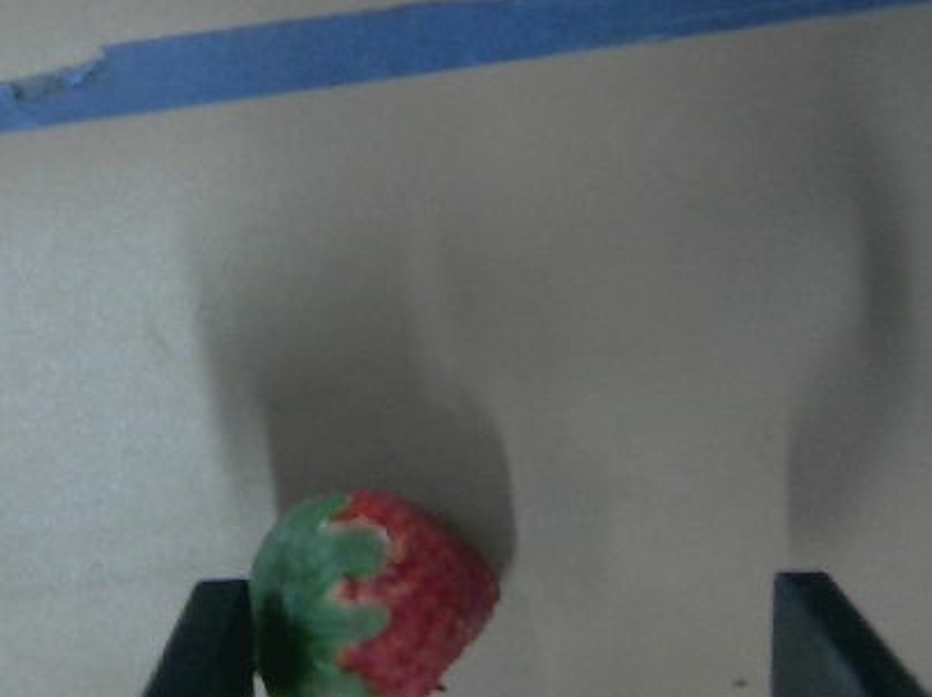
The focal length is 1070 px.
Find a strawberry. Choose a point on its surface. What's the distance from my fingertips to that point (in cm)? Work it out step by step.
Where the fingertips would meet: pixel (507, 620), depth ≈ 16.0 cm
Strawberry: pixel (369, 599), depth ≈ 13.9 cm
Ahead = object depth - fingertip depth = 13.9 - 16.0 = -2.1 cm
Right of the fingertips ≈ -2.0 cm
Down from the fingertips ≈ -1.0 cm
Distance = √(ahead² + right² + down²) = √((-2.1)² + (-2.0)² + (-1.0)²) = 3.1 cm
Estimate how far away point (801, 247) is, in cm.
15.8
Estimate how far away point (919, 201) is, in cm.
15.7
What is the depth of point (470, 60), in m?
0.151
